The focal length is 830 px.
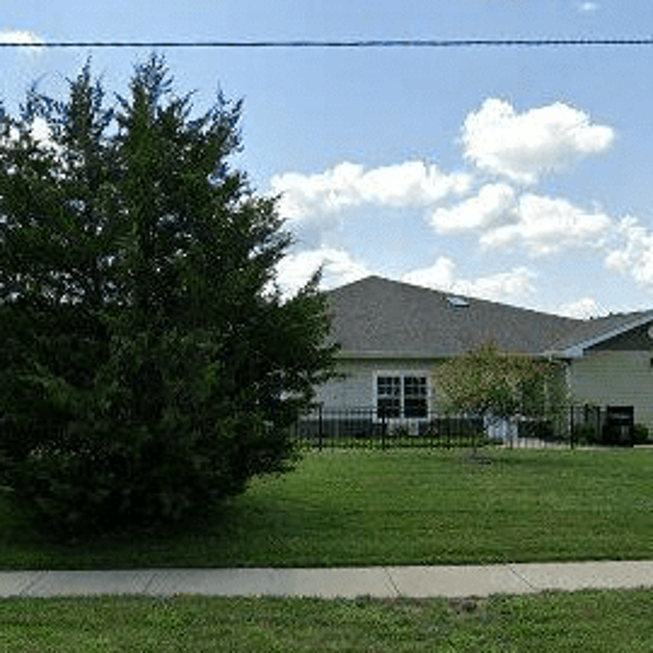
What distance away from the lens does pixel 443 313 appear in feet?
98.2

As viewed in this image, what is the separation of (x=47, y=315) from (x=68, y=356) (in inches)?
25.5

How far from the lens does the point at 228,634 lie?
18.8 ft

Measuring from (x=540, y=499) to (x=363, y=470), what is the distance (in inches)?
144

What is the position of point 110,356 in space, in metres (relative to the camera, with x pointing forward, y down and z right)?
(8.63, 0.33, -2.30)

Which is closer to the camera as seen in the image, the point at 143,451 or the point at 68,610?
the point at 68,610

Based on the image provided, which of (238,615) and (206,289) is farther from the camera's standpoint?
(206,289)

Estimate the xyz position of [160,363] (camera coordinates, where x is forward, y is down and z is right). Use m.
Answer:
(8.56, 0.40, -1.74)

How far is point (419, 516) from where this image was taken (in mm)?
9968

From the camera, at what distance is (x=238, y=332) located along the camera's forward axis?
31.0ft

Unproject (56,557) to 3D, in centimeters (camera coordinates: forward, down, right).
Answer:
(813, 236, -276)

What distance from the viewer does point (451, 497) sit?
11.3 m

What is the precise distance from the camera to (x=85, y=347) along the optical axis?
882 centimetres

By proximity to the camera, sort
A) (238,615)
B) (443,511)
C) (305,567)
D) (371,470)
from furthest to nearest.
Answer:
(371,470), (443,511), (305,567), (238,615)

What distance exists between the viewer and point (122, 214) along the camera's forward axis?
28.9 feet

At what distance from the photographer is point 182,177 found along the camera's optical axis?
8.98 m

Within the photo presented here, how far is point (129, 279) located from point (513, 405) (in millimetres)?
12088

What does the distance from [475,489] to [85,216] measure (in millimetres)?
6670

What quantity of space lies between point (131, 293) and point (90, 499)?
2256 millimetres

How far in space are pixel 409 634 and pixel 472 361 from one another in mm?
13893

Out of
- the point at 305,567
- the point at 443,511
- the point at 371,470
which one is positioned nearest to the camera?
the point at 305,567

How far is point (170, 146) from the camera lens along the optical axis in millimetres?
9176
